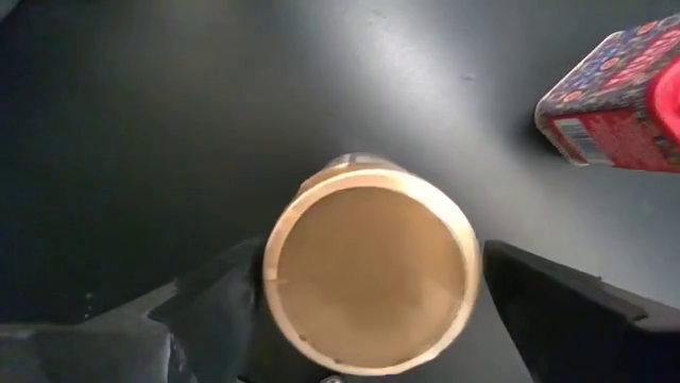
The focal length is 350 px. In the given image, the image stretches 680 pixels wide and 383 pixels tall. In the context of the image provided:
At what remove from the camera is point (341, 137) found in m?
0.19

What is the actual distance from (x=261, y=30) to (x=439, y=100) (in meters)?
0.10

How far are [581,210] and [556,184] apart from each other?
2.2 centimetres

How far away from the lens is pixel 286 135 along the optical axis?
0.19 meters

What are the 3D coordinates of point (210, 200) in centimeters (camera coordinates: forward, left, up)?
(19.3, 7.4, -0.4)

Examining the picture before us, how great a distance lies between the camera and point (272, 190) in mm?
192

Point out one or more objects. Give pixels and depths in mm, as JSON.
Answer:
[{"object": "round tan lid", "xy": [370, 279], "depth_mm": 88}]

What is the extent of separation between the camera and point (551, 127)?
0.17 m

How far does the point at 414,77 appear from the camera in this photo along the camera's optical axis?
7.11 inches

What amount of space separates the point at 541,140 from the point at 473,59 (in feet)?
0.19

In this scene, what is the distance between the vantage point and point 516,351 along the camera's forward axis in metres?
0.21

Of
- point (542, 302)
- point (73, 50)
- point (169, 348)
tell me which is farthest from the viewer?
point (73, 50)

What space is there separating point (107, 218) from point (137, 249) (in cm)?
2.4

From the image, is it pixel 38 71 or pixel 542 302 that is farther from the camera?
pixel 38 71

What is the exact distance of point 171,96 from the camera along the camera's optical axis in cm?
18.2

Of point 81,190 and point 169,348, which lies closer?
point 169,348

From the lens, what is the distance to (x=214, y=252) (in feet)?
0.65

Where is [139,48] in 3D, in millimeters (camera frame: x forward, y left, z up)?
(177, 106, 76)
